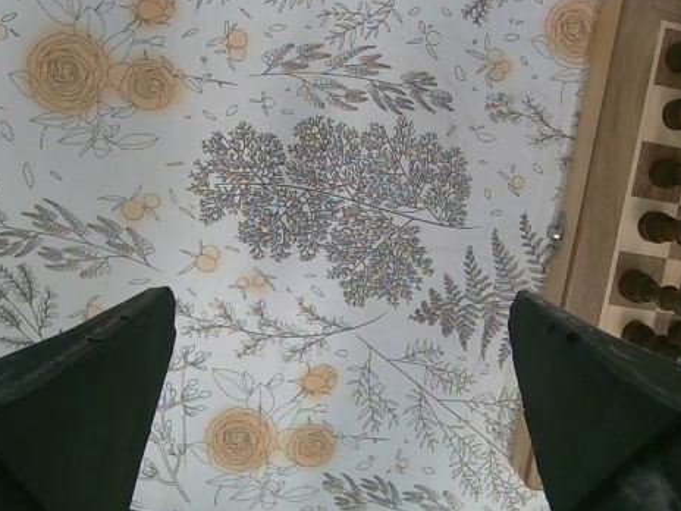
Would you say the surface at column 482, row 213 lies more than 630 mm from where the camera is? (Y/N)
N
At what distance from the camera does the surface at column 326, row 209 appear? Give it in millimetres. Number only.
317
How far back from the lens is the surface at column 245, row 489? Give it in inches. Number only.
13
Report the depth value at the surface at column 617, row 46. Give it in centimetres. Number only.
30
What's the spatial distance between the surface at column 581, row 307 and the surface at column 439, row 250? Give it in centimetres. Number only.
8
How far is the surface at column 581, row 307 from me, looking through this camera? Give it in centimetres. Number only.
32
